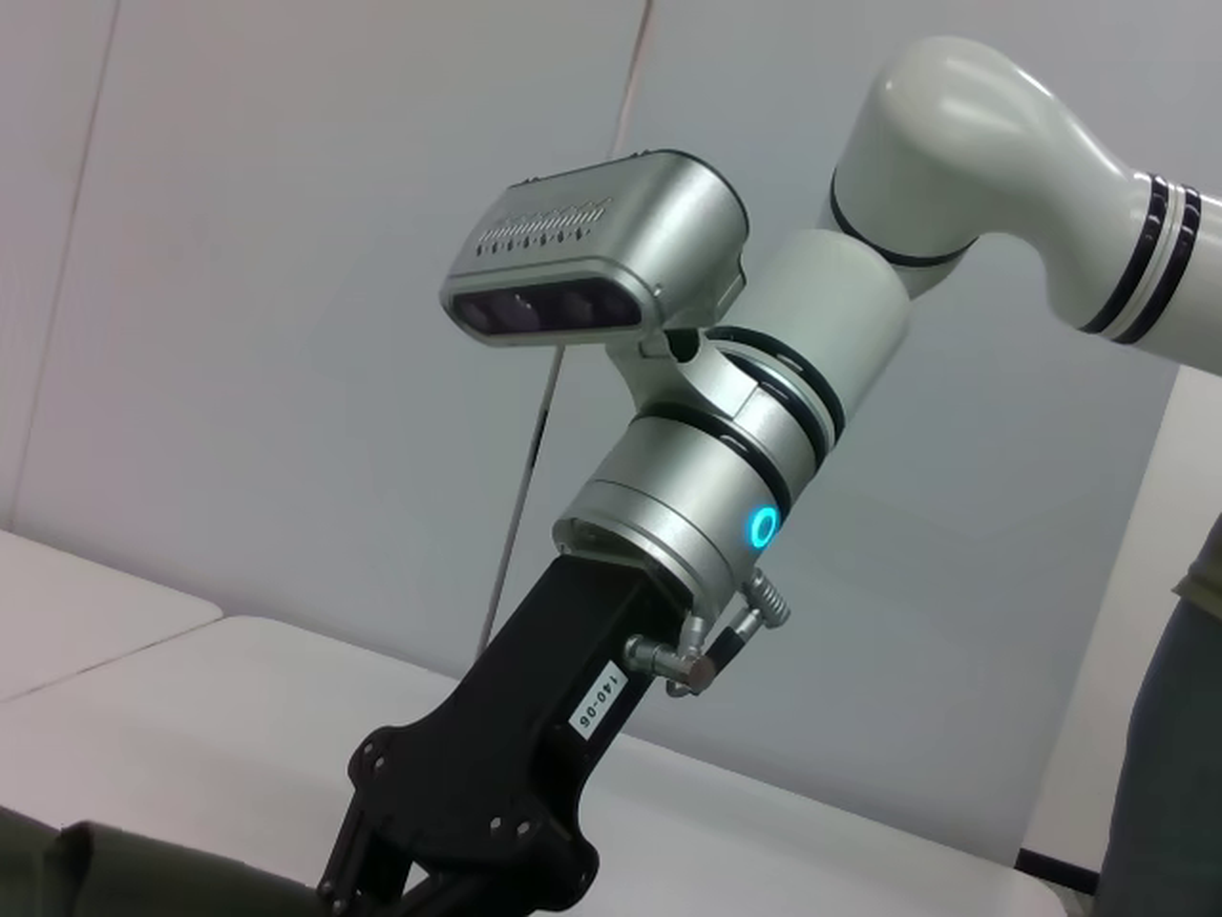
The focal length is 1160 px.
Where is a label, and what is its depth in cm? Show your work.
Position in the image: (596, 702)
Edge pixels: (577, 730), (620, 669)
Size in the image = sqrt((620 - 577)^2 + (730 - 669)^2) = 75 px
True size ≈ 2.4 cm
Distance from the camera = focal length * true size / size in the image = 1160 * 2.4 / 75 = 37.1 cm
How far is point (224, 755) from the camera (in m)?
0.612
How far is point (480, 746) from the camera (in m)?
0.353
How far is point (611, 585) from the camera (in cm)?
37.6
